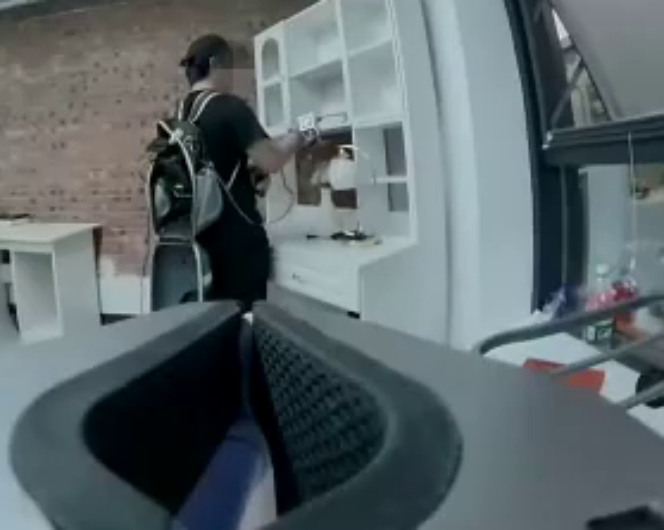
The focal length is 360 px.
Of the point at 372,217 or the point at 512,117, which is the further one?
the point at 372,217

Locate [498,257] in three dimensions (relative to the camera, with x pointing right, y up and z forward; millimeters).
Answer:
(649, 1, 1456)

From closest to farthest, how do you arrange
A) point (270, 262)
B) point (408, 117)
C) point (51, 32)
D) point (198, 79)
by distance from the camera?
point (198, 79)
point (408, 117)
point (270, 262)
point (51, 32)

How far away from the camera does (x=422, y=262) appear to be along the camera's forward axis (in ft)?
5.066

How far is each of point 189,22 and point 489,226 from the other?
2.253 m

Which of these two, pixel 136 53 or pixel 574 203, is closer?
pixel 574 203

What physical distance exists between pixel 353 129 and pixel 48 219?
7.543 ft

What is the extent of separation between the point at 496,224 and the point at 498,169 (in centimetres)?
20.8

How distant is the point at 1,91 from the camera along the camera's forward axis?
1.860 m

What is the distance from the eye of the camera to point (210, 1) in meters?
1.951

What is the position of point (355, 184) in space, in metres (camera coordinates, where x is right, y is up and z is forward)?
(0.105, 0.328, 1.512)

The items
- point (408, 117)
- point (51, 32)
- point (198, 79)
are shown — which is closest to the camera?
point (198, 79)

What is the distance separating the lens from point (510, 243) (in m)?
1.451

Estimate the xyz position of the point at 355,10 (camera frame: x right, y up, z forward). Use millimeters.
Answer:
(165, 1162, 1431)

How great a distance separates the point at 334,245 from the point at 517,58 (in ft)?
3.489

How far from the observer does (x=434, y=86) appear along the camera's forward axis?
149.4 centimetres

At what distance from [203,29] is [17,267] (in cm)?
202.1

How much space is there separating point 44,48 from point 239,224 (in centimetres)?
234.8

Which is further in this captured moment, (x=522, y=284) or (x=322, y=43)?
(x=322, y=43)

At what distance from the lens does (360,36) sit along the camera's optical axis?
147.1cm

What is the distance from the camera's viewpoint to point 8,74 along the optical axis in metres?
1.833

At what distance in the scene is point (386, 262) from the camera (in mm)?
1367

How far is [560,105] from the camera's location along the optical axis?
1.265 metres
